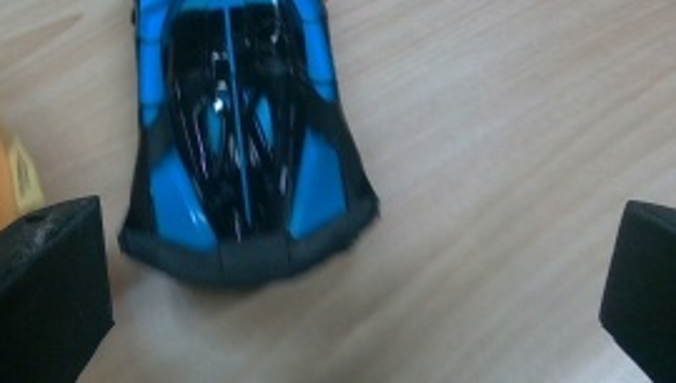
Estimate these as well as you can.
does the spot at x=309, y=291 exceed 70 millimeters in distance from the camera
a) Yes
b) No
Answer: a)
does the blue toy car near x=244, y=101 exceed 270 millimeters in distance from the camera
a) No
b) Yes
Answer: a)
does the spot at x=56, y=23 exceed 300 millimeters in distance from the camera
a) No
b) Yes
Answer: a)
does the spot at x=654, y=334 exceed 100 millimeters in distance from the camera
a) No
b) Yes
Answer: a)
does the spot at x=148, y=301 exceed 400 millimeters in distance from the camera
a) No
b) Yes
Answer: a)
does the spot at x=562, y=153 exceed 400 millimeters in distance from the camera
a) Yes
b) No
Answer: b)
